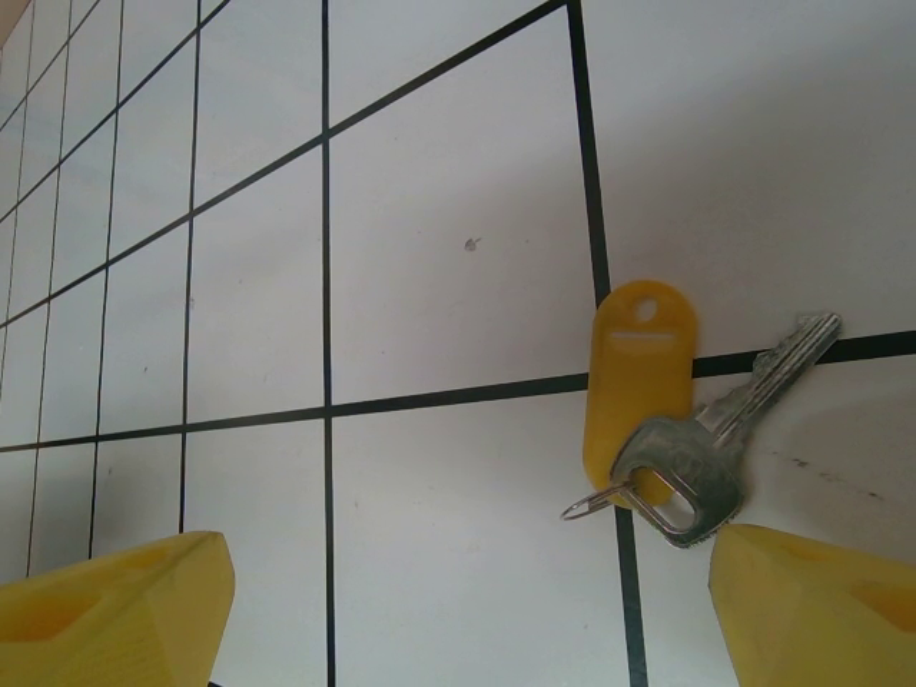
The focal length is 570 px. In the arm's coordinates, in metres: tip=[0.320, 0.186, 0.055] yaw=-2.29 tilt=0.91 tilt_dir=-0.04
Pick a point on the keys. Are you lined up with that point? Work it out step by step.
Keys: pixel (687, 464)
Spot straight below the gripper: (592, 531)
Error right in the picture ≈ 0.023 m
Error up in the picture ≈ 0.015 m
Picture right, in the arm's axes = (cos(yaw), sin(yaw)) = (cos(-2.29), sin(-2.29)) = (-0.659, -0.752)
Picture up, in the arm's axes = (-sin(yaw), cos(yaw)) = (0.752, -0.659)
Move = error right × picture right + error up × picture up = 0.023 × (-0.659, -0.752) + 0.015 × (0.752, -0.659) = (-0.004, -0.027) m
New position = tip + move = (0.320, 0.186) + (-0.004, -0.027) = (0.316, 0.159) m
Distance to move = √((-0.004)² + (-0.027)²) = 0.027 m
Lined up (within 0.02 m)? 0.027 ≥ 0.02, so no
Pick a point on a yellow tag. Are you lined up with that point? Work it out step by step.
Yellow tag: pixel (640, 375)
Spot straight below the gripper: (592, 531)
Error right in the picture ≈ 0.015 m
Error up in the picture ≈ 0.033 m
Picture right, in the arm's axes = (cos(yaw), sin(yaw)) = (cos(-2.29), sin(-2.29)) = (-0.659, -0.752)
Picture up, in the arm's axes = (-sin(yaw), cos(yaw)) = (0.752, -0.659)
Move = error right × picture right + error up × picture up = 0.015 × (-0.659, -0.752) + 0.033 × (0.752, -0.659) = (0.015, -0.033) m
New position = tip + move = (0.320, 0.186) + (0.015, -0.033) = (0.335, 0.153) m
Distance to move = √(0.015² + (-0.033)²) = 0.036 m
Lined up (within 0.02 m)? 0.036 ≥ 0.02, so no
